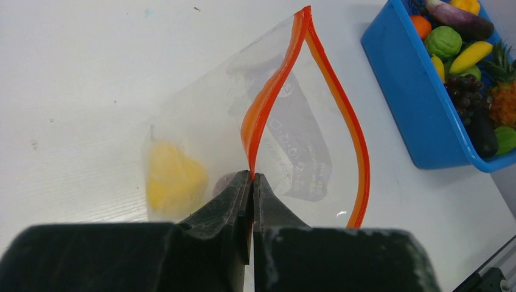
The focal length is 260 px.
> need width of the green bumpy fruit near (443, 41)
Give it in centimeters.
About 7 centimeters
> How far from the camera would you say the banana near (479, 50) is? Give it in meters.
About 0.53 meters
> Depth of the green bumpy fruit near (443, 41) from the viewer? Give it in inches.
About 21 inches
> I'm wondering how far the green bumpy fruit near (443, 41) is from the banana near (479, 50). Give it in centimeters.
About 7 centimeters
